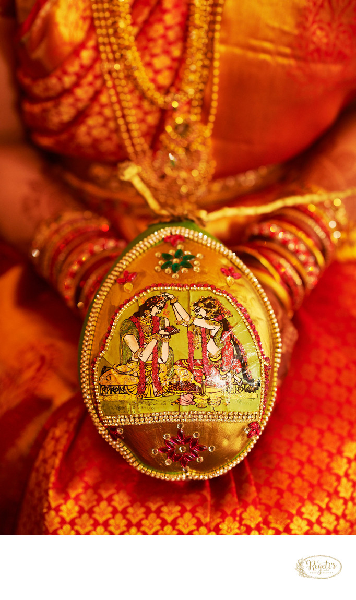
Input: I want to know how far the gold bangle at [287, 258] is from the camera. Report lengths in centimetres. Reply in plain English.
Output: The gold bangle at [287, 258] is at a depth of 52.8 centimetres.
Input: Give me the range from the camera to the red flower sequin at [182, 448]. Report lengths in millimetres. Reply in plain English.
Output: In this image, the depth of the red flower sequin at [182, 448] is roughly 411 millimetres.
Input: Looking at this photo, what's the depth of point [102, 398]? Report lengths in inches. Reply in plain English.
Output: Point [102, 398] is at a depth of 16.3 inches.
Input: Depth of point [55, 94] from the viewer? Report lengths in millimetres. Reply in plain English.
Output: The camera sees point [55, 94] at a depth of 555 millimetres.
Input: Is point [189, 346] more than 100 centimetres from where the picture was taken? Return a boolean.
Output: false
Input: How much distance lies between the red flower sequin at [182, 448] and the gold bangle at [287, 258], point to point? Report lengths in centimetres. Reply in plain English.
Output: A straight line from the red flower sequin at [182, 448] to the gold bangle at [287, 258] would be 21.0 centimetres long.
